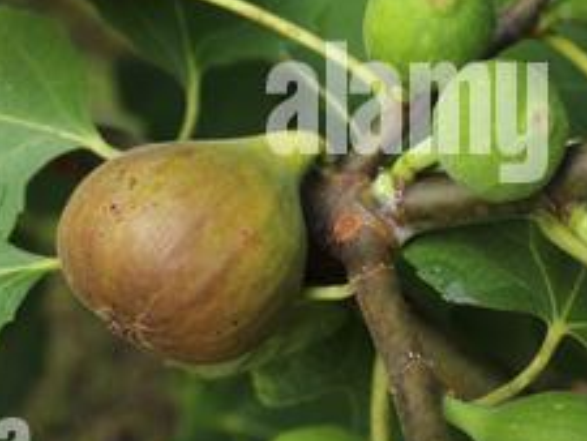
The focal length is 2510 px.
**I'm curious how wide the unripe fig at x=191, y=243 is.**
0.043 m.

